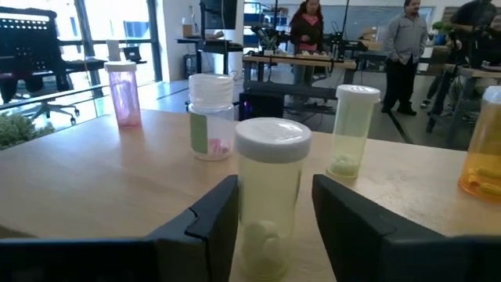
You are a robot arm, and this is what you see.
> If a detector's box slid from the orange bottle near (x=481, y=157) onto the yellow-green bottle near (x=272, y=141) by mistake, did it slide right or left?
Left
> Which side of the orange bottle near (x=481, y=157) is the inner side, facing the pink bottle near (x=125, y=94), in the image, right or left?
Left
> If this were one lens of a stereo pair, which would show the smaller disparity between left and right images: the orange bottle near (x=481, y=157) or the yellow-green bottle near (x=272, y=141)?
The orange bottle
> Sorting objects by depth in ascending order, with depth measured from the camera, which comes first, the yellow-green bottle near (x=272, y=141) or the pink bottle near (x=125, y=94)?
The yellow-green bottle
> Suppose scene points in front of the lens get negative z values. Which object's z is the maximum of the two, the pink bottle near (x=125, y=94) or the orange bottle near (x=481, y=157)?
The orange bottle
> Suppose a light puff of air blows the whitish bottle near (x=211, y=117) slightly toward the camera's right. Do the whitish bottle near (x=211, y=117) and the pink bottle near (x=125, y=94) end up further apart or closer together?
Further apart
